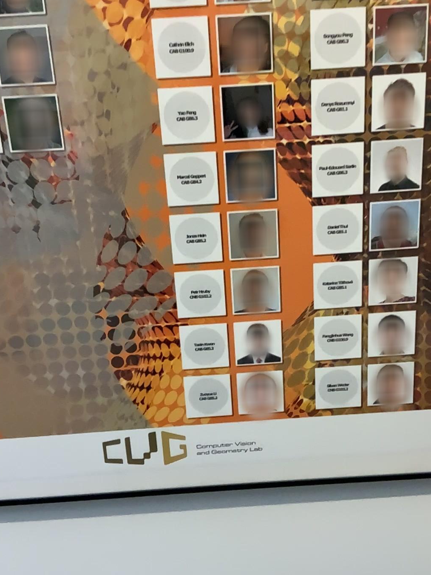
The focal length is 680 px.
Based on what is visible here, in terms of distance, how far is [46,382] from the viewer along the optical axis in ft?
3.58

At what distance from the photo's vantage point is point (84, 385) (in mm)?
1093

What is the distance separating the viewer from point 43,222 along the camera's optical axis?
1007 millimetres

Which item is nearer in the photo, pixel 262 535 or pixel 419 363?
pixel 419 363

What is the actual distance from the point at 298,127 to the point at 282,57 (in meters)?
0.10

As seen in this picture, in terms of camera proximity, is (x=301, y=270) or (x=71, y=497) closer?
(x=301, y=270)

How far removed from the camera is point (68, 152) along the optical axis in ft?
3.19

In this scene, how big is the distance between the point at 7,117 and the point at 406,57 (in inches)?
22.0

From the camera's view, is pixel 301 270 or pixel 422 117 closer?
pixel 422 117

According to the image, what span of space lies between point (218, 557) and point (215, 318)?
1.55 feet

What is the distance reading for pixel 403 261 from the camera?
3.38ft

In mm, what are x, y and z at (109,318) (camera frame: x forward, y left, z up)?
(1056, 163, -48)

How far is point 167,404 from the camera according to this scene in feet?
3.62

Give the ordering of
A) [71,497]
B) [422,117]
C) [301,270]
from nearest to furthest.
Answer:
1. [422,117]
2. [301,270]
3. [71,497]

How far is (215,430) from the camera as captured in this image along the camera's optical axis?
112 cm

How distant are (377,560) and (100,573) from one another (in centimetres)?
51

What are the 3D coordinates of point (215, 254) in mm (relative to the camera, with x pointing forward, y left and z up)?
(1023, 0, 49)

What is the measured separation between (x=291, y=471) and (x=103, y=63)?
0.71 meters

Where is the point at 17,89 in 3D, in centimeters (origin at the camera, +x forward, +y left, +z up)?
(95, 27, 27)

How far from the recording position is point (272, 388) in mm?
1098

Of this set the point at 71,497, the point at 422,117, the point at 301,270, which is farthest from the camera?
the point at 71,497

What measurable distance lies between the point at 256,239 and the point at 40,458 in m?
0.52

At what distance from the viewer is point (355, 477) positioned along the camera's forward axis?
1.17 metres
